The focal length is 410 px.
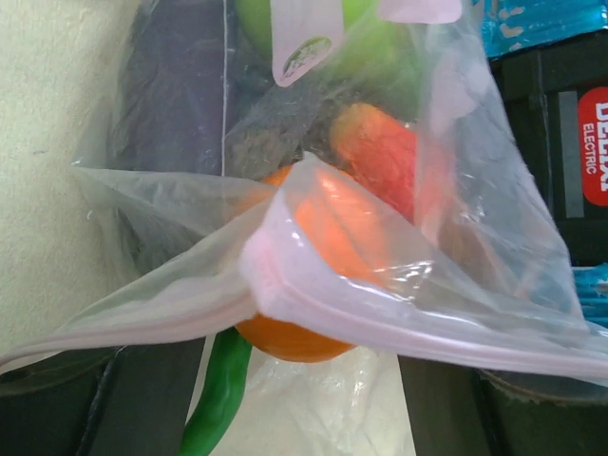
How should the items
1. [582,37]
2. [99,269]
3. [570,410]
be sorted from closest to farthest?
[570,410] < [99,269] < [582,37]

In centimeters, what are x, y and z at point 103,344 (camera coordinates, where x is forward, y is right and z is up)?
(9.3, -4.5, -2.6)

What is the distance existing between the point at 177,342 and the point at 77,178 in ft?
0.313

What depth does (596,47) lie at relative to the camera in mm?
255

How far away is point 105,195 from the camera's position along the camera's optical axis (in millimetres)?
172

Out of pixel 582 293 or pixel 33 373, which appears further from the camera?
pixel 582 293

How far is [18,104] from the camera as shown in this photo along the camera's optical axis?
0.158 meters

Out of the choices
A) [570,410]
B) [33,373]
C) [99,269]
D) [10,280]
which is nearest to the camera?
[570,410]

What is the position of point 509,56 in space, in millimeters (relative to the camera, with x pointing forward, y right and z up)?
(289, 149, 124)

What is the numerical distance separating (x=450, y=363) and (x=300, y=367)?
18.4 centimetres

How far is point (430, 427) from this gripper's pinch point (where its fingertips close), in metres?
0.065

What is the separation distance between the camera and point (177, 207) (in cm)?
16.8

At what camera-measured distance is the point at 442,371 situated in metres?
0.088

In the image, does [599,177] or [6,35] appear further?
[599,177]

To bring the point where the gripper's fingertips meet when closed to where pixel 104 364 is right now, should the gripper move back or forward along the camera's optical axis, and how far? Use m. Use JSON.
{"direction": "back", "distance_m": 0.067}

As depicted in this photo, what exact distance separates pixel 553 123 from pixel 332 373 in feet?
0.762

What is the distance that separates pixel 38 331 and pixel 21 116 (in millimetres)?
82

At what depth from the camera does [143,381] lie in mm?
95

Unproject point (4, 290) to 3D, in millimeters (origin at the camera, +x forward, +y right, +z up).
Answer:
(153, -109, -23)

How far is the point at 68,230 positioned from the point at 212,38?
0.334ft

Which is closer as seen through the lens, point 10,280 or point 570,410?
point 570,410

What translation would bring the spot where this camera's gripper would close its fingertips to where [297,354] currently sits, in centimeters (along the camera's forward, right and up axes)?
(1.6, -0.1, -2.6)

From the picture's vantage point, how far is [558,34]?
10.47 inches

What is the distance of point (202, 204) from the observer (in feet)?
0.550

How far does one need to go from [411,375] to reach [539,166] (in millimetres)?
235

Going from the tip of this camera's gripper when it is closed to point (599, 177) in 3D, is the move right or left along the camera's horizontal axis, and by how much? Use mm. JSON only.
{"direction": "right", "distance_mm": 204}

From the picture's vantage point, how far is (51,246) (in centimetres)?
16.4
